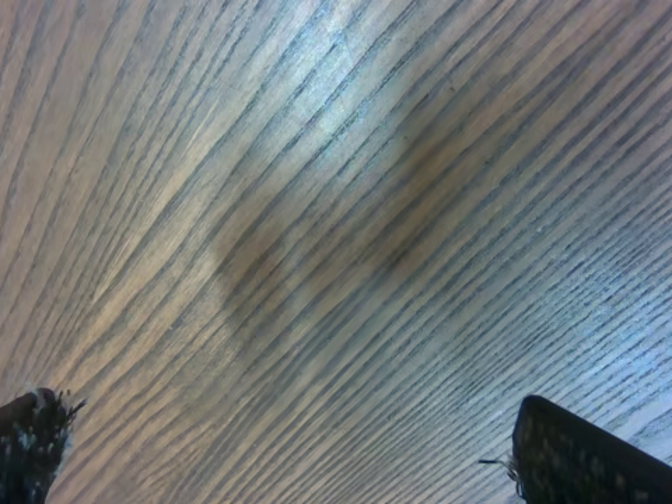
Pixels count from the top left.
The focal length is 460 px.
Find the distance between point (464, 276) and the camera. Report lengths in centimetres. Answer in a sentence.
The camera is separated from point (464, 276) by 14.6 cm.
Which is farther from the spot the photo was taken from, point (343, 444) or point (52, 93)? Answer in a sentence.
Seen from the camera, of point (343, 444) and point (52, 93) the further one is point (343, 444).
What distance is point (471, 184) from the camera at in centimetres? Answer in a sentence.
From the lens, point (471, 184) is about 13.7 cm away.
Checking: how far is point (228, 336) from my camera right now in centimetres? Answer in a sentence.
The depth of point (228, 336) is 16.6 cm.
